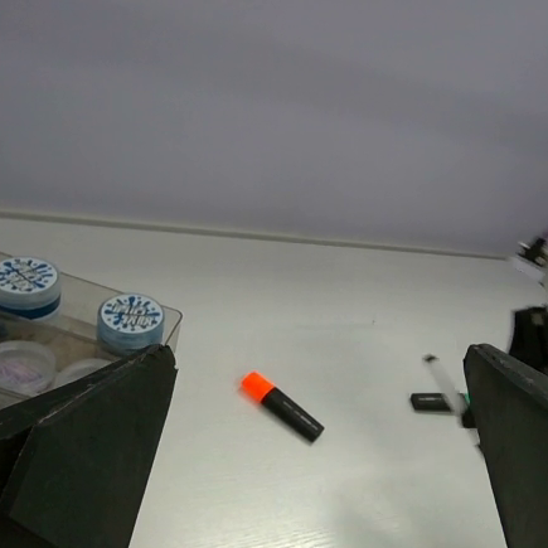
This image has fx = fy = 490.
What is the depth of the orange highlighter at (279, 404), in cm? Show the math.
Real size ~ 10.5 cm
Edge pixels: (244, 377), (317, 435)
Size in the image = sqrt((317 - 244)**2 + (435 - 377)**2) = 93 px
Depth = focal length * real size / size in the image = 490 * 10.5 / 93 = 55.3 cm
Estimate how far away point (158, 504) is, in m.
0.434
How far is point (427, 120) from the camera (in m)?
0.807
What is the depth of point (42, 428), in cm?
8.6
